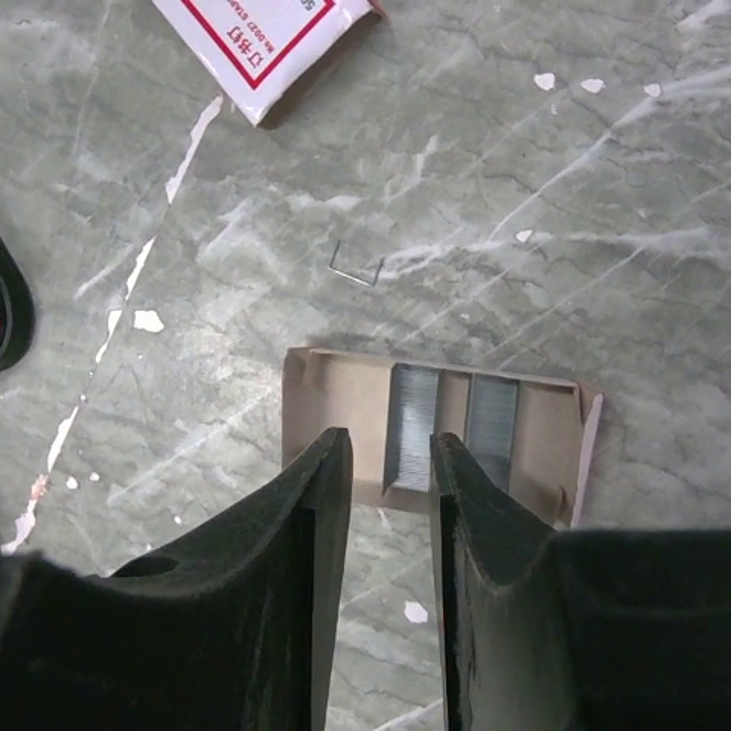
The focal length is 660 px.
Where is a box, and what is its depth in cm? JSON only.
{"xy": [347, 389], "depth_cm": 17.7}
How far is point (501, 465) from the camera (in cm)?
17.4
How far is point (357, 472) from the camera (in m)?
0.18
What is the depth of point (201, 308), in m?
0.18
